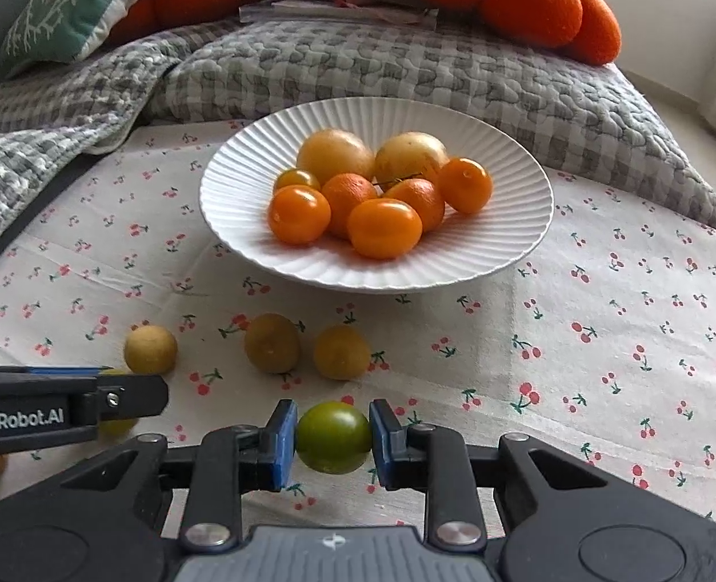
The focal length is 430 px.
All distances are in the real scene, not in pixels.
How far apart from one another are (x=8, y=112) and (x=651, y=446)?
2.500 feet

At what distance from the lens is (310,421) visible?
0.130m

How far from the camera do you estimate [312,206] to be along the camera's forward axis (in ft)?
0.690

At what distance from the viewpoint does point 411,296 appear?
0.762 ft

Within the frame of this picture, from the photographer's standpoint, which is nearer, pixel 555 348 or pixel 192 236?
pixel 555 348

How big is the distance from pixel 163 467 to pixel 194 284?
175 millimetres

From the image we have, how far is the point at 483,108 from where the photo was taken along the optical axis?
0.327m

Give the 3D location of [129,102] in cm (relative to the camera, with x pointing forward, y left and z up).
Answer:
(35.6, 22.7, 19.5)

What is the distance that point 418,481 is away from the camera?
0.096m

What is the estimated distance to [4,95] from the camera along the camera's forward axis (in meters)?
0.440

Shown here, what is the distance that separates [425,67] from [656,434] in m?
0.331

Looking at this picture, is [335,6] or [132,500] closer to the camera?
[132,500]

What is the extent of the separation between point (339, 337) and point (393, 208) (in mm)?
70

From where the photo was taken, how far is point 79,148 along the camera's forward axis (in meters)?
0.305

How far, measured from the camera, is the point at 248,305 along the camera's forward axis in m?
0.229

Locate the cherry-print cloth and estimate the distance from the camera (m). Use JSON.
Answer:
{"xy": [622, 334], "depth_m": 0.220}

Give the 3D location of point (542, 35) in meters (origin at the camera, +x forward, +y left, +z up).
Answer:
(0.361, -0.198, 0.270)

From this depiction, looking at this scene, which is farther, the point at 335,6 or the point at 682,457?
the point at 335,6
